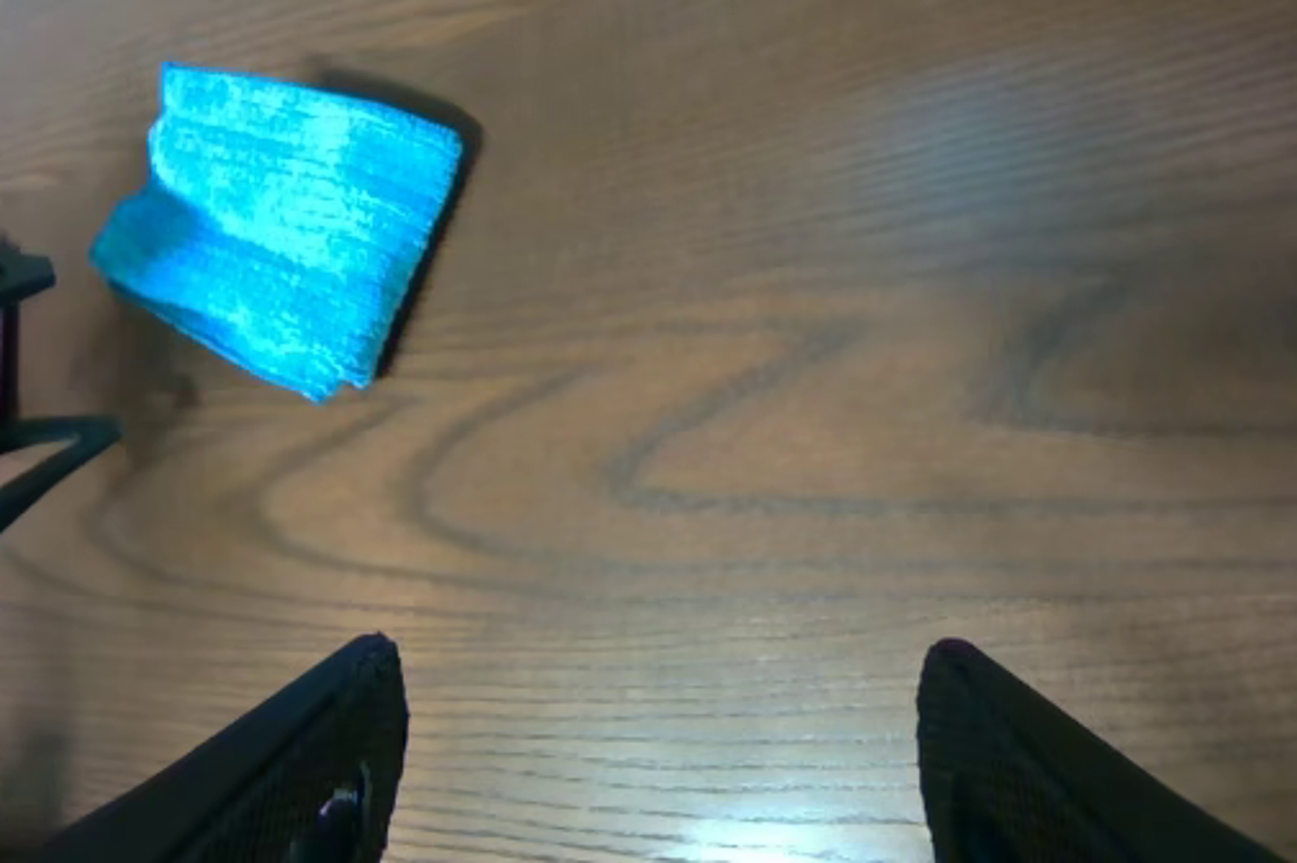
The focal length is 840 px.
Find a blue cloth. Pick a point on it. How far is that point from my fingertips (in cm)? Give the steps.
Where the fingertips would meet: pixel (650, 703), depth ≈ 9.5 cm
Blue cloth: pixel (263, 245), depth ≈ 36.2 cm
Forward = object depth − fingertip depth = 36.2 − 9.5 = 26.7 cm
Right of the fingertips ≈ -16.9 cm
Down from the fingertips ≈ -10.1 cm
Distance = √(forward² + right² + down²) = √(26.7² + (-16.9)² + (-10.1)²) = 33.2 cm
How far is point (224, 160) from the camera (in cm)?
37.1
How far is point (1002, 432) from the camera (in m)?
0.263
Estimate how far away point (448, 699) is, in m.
0.323
